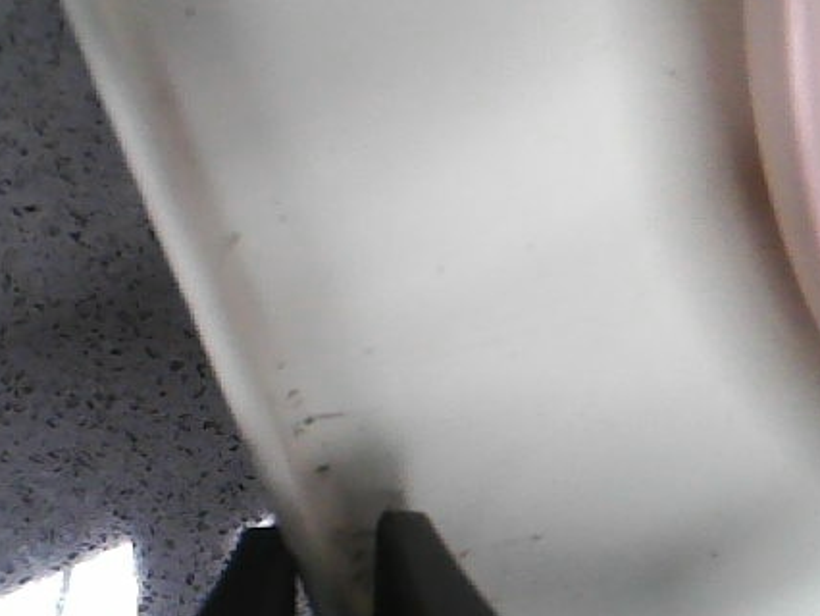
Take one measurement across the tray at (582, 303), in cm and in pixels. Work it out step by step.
Physical size ≈ 7.7 cm
Endpoints: (246, 440), (770, 227)
Size in pixels = sqrt((770 - 246)^2 + (440 - 227)^2) = 566 px
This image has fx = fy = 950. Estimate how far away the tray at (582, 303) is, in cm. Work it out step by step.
Distance from the camera = focal length * physical size / size in pixels = 950 * 7.7 / 566 = 12.9 cm
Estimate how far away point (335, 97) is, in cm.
11.7
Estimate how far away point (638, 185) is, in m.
0.126
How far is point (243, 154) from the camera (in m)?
0.117
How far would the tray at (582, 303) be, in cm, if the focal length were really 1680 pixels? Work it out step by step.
Distance from the camera = focal length * physical size / size in pixels = 1680 * 7.7 / 566 = 22.9 cm
